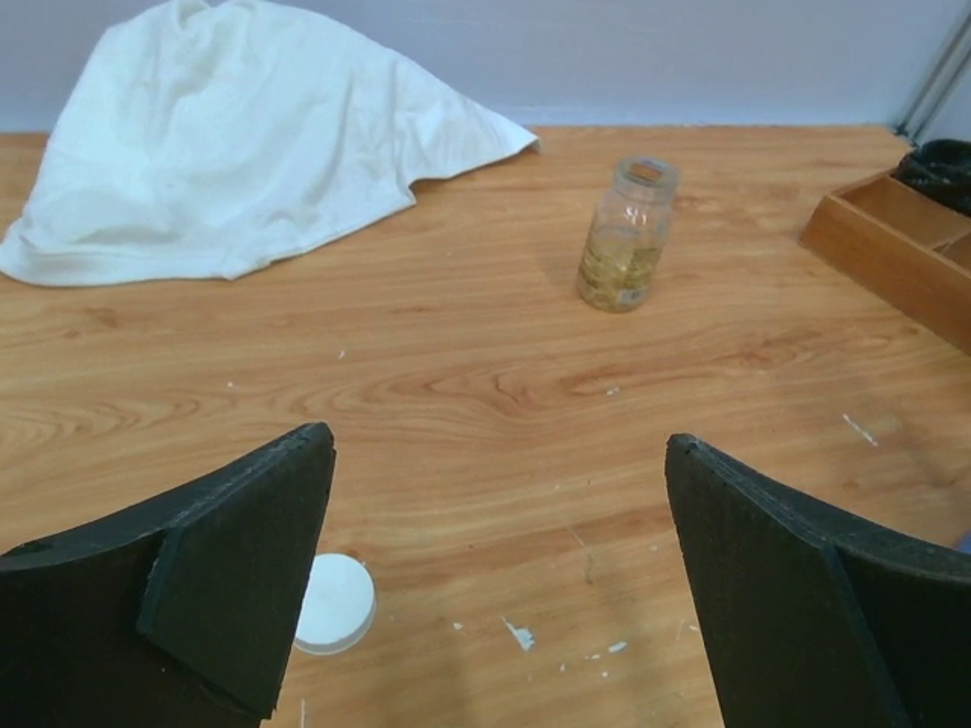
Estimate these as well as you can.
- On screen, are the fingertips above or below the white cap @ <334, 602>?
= Above.
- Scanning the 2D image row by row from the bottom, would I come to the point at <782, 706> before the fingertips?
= Yes.
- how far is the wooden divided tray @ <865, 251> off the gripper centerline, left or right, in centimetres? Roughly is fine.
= right 29
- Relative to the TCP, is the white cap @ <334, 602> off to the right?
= No.
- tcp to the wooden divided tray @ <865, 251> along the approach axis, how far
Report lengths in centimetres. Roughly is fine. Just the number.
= 29
